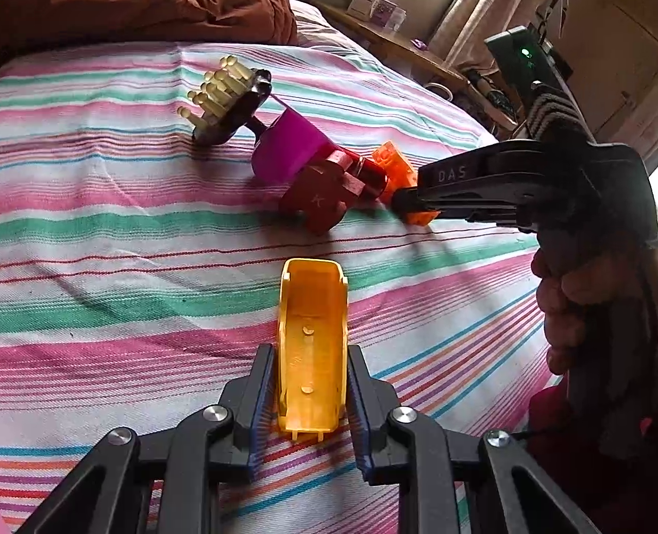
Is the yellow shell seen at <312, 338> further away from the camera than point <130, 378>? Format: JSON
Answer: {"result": true}
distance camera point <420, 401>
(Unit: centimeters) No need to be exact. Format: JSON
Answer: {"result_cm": 14}
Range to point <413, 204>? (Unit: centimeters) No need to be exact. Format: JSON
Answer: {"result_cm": 21}
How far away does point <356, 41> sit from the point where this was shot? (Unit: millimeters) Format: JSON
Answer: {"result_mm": 765}
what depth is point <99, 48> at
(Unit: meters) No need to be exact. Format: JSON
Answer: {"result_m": 0.20}
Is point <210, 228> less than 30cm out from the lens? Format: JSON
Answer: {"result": true}
